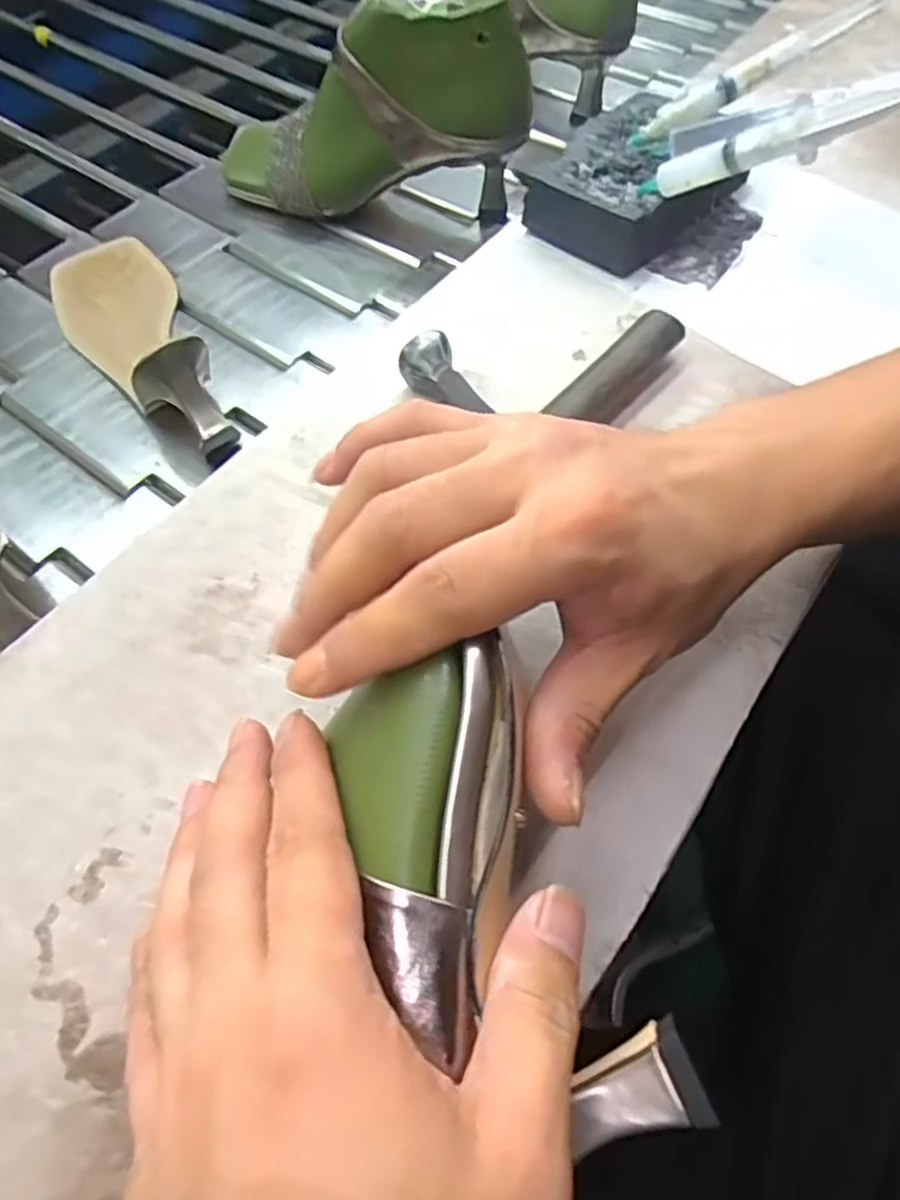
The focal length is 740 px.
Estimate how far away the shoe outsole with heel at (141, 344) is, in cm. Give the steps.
Opposite edges: (107, 241), (215, 466)
Real size ≈ 15.2 cm
Size in the image = √((215 - 107)² + (466 - 241)²) = 250 px
Distance = focal length × real size / size in the image = 740 × 15.2 / 250 = 45.0 cm
